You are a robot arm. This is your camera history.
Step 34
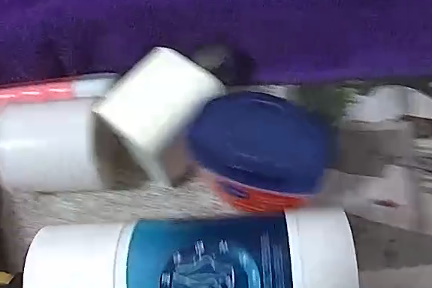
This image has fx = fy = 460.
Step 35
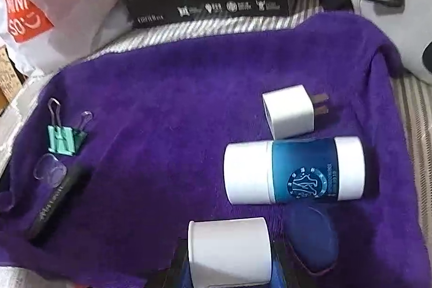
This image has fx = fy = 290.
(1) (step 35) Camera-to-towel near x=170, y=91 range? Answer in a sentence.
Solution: Its depth is about 10.0 in.
